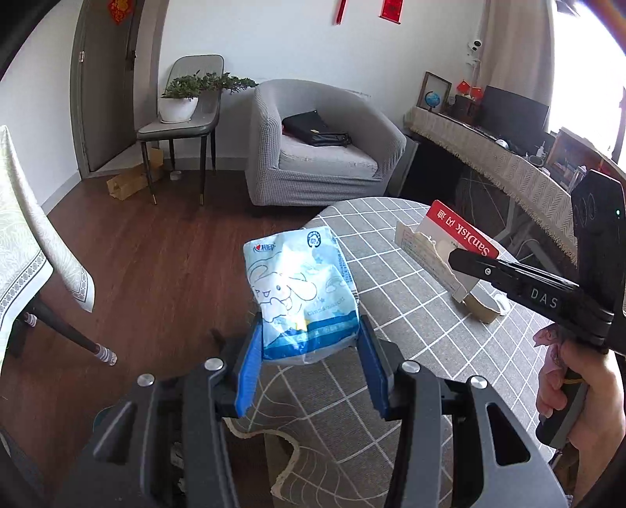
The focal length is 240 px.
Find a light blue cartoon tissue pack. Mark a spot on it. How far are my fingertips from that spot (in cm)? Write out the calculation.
Where the fingertips would meet: at (310, 321), depth ≈ 13.1 cm
Light blue cartoon tissue pack: at (301, 281), depth ≈ 12.3 cm
Ahead = object depth − fingertip depth = 12.3 − 13.1 = -0.8 cm
Right of the fingertips ≈ -0.5 cm
Down from the fingertips ≈ -2.3 cm
Total distance = √(ahead² + right² + down²) = √((-0.8)² + (-0.5)² + (-2.3)²) = 2.5 cm
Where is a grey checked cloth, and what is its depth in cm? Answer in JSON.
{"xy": [318, 406], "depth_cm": 14.4}
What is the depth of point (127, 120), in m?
1.62
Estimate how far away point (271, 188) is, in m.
1.01
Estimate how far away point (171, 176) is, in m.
1.34
